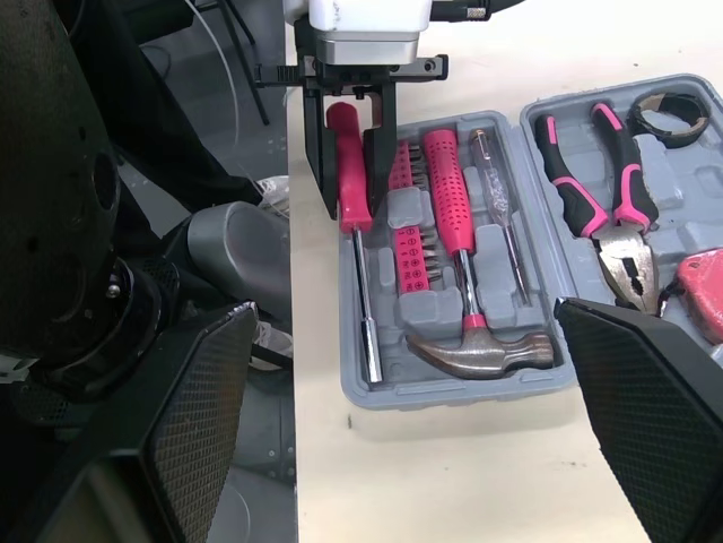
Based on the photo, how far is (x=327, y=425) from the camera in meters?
0.237

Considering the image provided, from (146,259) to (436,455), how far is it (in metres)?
0.252

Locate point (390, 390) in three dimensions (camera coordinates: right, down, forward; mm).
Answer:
(14, 61, 227)

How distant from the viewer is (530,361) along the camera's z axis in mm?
221

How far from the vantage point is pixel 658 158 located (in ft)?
0.867

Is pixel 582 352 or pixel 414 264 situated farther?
pixel 414 264

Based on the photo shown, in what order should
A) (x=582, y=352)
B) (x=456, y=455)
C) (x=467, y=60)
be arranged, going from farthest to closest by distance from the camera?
(x=467, y=60)
(x=456, y=455)
(x=582, y=352)

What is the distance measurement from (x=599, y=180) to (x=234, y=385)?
26.3 centimetres

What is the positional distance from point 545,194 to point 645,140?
0.074 meters

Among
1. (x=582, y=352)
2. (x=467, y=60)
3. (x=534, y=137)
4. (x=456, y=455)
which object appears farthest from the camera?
(x=467, y=60)

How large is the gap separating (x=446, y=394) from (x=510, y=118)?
0.711 feet

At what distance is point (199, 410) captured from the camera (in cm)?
6.9

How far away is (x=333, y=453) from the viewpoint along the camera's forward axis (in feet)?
0.753

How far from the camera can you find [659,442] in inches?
2.59

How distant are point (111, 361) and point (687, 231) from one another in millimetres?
342

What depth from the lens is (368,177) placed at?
0.855 feet

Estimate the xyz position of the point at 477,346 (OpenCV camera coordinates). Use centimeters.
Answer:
(5.9, 3.9, 22.8)

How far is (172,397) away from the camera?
0.203ft

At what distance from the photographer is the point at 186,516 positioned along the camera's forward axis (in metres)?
0.064

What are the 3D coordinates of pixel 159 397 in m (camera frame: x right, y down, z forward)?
(-0.028, 0.018, 0.061)

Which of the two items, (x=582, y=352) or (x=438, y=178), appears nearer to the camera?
(x=582, y=352)

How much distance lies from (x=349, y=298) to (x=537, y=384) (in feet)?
0.359

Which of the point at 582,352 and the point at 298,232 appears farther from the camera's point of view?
the point at 298,232
